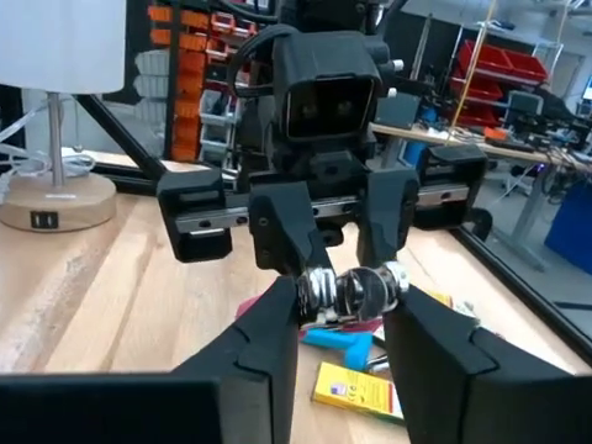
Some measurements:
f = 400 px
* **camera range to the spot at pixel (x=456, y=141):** 226.2 cm
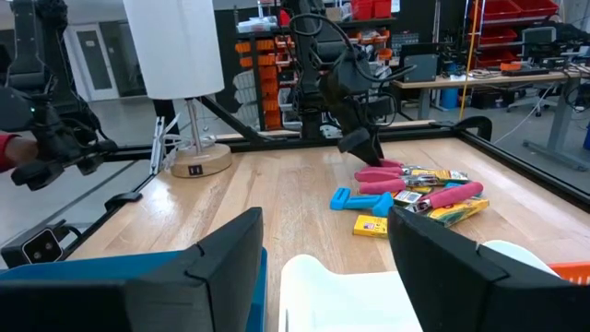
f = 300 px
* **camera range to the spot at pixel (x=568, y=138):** 291.7 cm
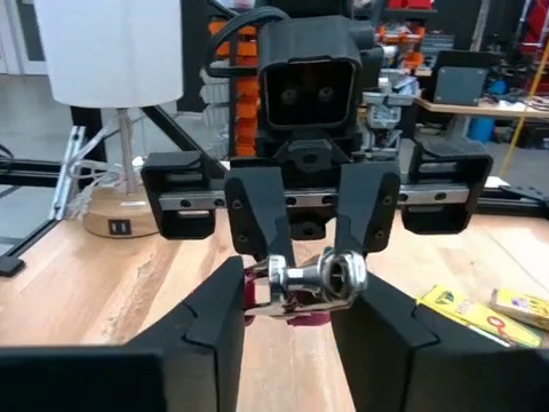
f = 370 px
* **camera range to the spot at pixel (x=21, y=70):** 508.7 cm
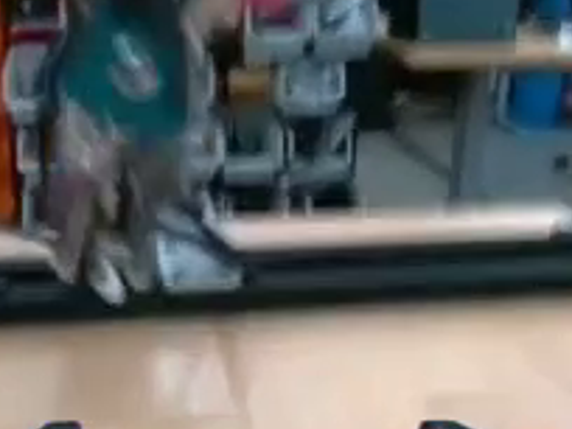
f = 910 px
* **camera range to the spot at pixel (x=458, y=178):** 264.4 cm
